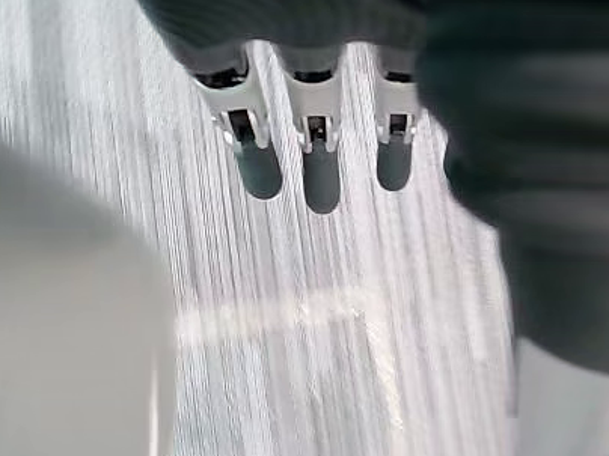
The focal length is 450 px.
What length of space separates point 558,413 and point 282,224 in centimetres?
51.8

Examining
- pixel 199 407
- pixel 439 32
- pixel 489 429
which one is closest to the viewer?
pixel 439 32

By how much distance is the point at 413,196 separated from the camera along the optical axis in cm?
68.1

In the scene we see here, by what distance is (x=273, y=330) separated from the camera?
1.846ft

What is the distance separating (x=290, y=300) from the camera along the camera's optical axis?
0.58m

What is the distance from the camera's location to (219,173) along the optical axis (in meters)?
0.57

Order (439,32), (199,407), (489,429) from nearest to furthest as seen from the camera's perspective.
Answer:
1. (439,32)
2. (199,407)
3. (489,429)

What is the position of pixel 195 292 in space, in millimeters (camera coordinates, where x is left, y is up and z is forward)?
(125, -76, 535)

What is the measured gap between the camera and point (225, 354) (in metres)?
0.54

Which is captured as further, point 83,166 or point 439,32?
point 83,166

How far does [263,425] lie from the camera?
0.54 metres

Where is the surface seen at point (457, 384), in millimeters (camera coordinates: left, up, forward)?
(-230, -235, 650)

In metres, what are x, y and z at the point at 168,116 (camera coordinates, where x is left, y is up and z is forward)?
(0.158, 0.130, 0.564)

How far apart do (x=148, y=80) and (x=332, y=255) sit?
304 mm

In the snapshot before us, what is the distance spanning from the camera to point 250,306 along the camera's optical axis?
557 mm

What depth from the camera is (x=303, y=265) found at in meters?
0.59

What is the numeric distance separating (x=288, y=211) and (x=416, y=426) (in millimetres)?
351

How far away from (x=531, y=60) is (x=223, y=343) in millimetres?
527

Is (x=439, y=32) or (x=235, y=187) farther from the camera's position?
(x=235, y=187)

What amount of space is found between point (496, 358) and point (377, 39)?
0.73 m

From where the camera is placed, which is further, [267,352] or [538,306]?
[267,352]

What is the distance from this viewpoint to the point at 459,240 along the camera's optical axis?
70.1cm

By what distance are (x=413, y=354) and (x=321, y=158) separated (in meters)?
0.51
